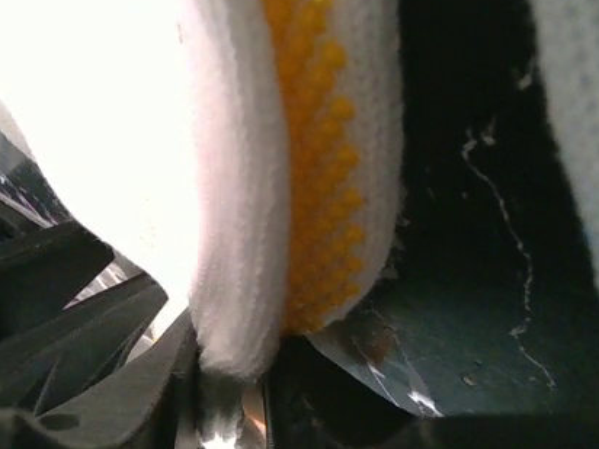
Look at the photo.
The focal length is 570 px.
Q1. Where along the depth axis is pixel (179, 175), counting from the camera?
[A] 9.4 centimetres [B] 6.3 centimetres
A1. [A] 9.4 centimetres

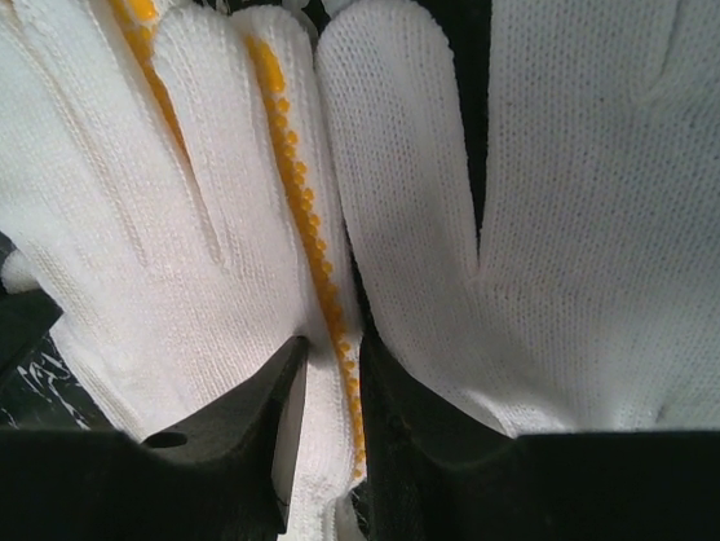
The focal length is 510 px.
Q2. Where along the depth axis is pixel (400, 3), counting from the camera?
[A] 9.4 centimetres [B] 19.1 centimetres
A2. [A] 9.4 centimetres

